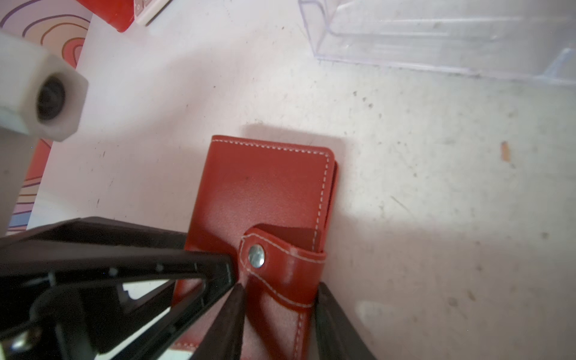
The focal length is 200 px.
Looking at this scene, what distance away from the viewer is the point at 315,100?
11.8cm

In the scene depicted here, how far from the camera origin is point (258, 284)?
9.0 cm

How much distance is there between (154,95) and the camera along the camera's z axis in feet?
0.752

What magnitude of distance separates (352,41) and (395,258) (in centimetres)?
10.7

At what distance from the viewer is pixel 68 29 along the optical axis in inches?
19.21

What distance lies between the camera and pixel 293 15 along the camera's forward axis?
14.1 centimetres

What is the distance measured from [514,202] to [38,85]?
18.3 centimetres

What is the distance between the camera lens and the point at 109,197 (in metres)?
0.238

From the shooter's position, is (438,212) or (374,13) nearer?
(438,212)

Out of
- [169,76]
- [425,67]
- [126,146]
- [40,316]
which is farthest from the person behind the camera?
[126,146]

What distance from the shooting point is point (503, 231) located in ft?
0.231

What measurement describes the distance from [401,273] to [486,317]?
26 millimetres

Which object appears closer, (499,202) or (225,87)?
(499,202)

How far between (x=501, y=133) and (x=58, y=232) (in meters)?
0.191

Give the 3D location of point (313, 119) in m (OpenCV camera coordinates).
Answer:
(0.021, -0.033, 0.117)

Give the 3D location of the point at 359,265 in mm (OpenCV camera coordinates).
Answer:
(38, 37, 92)

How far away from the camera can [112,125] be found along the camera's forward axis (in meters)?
0.277

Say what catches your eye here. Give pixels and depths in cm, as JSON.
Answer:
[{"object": "snapped strap", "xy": [281, 258], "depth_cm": 8.5}]
